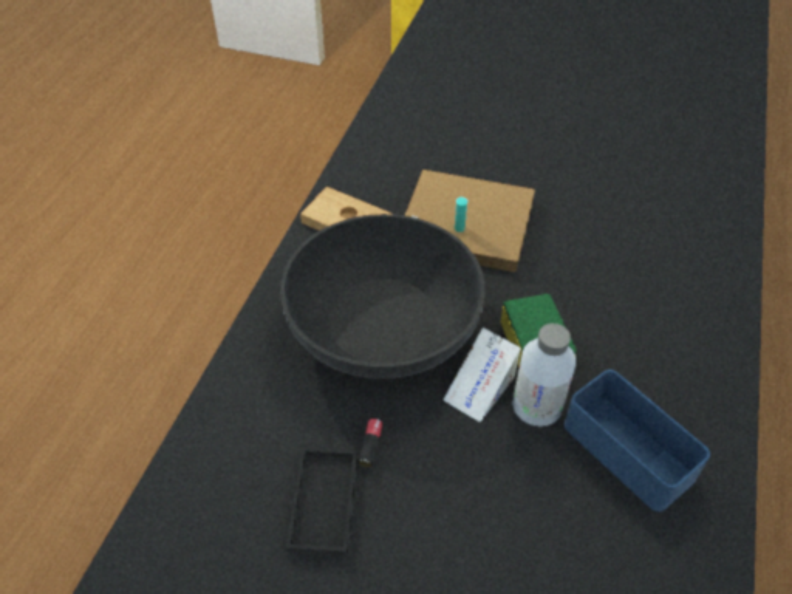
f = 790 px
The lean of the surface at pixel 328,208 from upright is 90°.
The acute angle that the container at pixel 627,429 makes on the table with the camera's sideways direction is 51°.
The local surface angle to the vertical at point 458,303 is 49°.
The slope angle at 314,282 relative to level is 44°.
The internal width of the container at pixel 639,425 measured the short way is 5.9cm.
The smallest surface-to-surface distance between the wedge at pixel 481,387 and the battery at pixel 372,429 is 7.5cm.
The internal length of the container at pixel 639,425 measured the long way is 12.7cm.
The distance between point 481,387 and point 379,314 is 15.8cm.
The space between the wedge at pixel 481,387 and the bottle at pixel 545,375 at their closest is 1.2cm.
